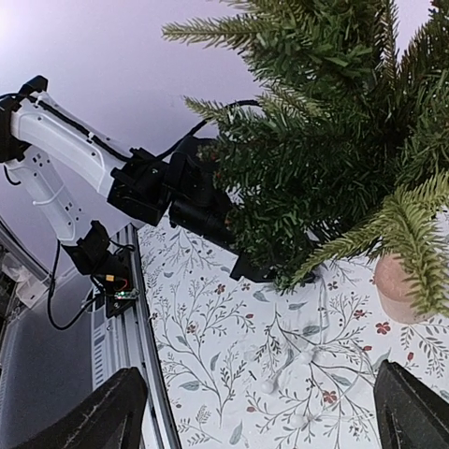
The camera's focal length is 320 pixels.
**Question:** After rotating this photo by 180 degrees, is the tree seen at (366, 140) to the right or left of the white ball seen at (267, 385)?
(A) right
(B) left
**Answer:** B

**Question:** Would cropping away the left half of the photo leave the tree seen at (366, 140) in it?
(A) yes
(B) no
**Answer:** A

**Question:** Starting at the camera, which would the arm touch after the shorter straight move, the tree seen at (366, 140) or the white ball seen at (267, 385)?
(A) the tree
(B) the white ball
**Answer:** A

